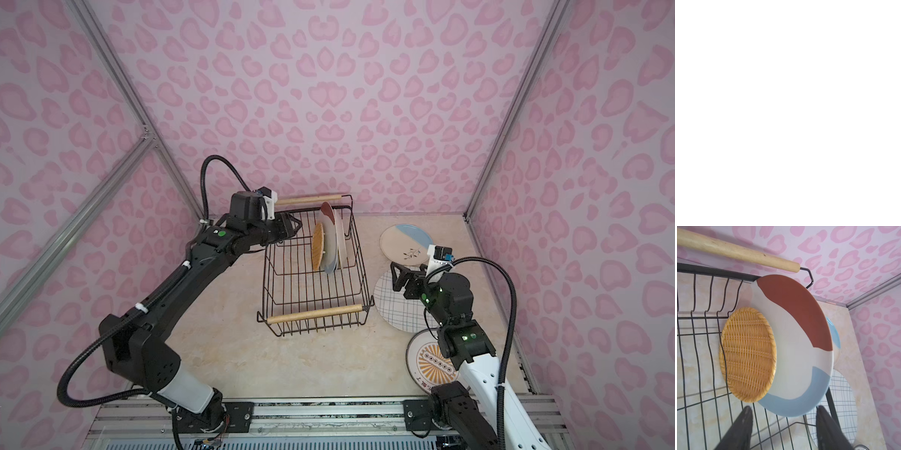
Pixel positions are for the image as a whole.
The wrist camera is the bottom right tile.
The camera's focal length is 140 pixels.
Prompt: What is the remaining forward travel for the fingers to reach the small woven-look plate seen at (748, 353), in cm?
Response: 18.7 cm

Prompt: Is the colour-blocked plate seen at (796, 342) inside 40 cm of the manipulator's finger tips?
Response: Yes

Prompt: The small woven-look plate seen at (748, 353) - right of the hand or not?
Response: No

